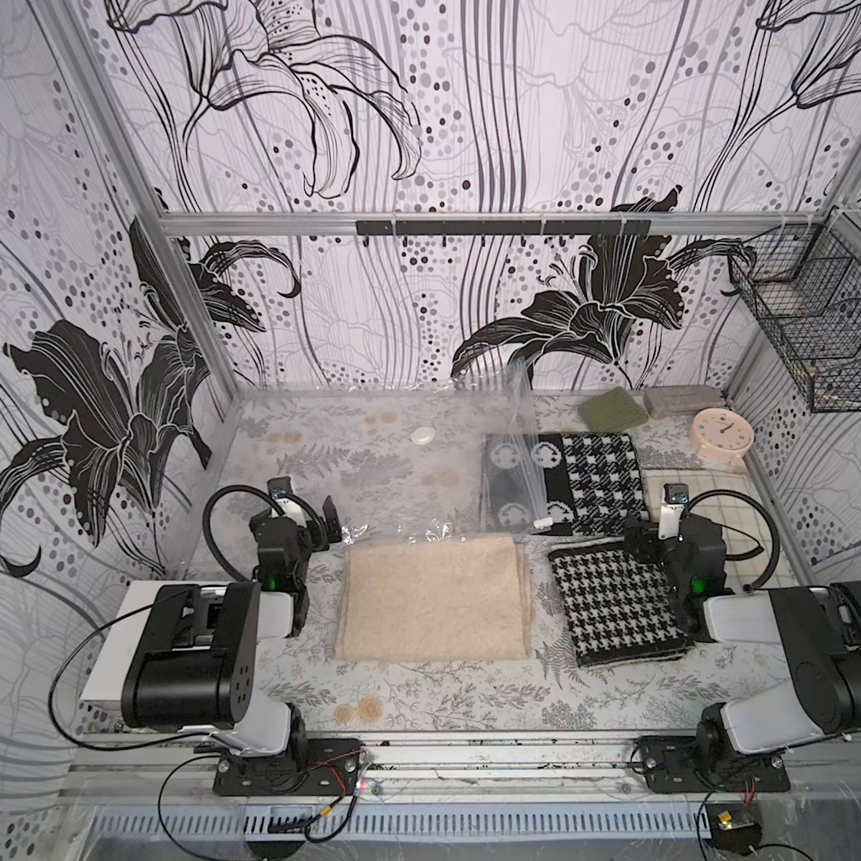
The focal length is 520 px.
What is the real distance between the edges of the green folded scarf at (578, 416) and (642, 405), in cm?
14.7
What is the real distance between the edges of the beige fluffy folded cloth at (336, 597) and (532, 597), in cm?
33.0
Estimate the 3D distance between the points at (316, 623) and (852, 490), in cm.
95.3
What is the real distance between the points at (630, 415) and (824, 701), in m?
0.731
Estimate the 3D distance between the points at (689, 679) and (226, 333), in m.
1.107
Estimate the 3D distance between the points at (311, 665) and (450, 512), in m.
0.362
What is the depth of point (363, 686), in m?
0.829
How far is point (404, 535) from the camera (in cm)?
93.5
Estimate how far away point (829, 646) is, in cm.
46.7
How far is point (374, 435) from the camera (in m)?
1.160
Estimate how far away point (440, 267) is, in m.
1.030
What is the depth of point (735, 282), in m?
1.007
